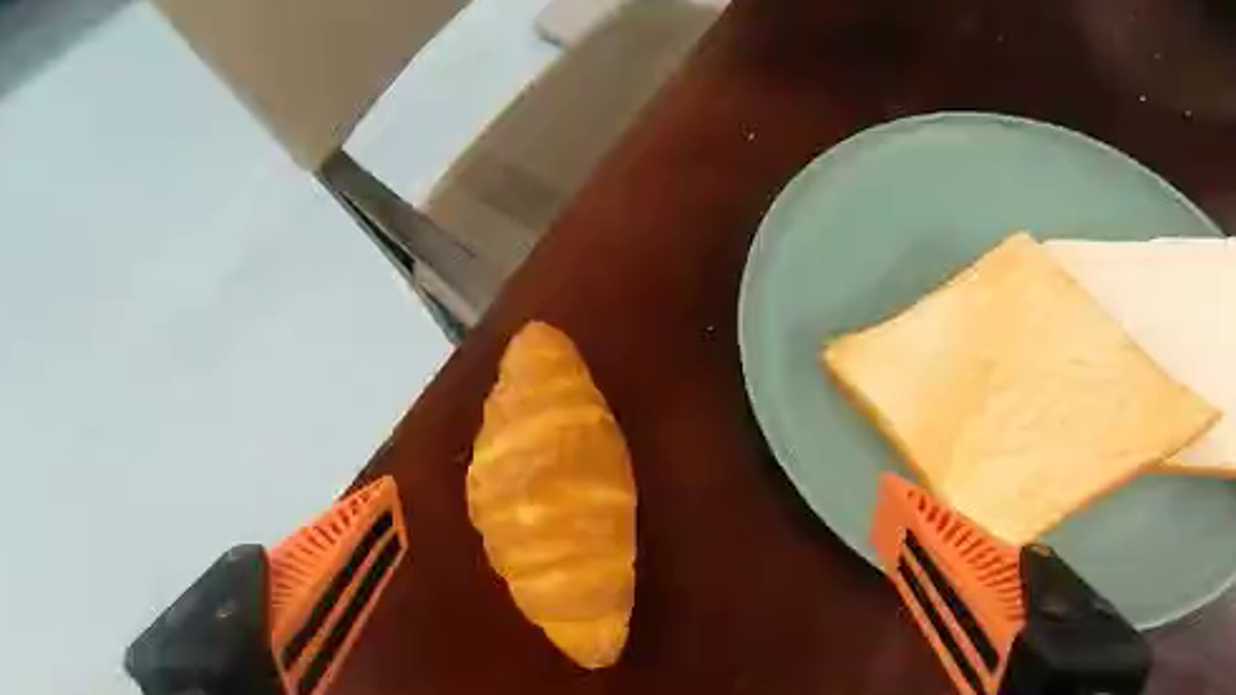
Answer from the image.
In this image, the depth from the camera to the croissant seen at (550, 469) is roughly 23.2 centimeters.
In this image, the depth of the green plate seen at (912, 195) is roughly 31.7 centimeters.
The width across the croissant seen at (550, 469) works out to 6.8 centimeters.
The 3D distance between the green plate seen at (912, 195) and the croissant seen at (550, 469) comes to 23.8 centimeters.
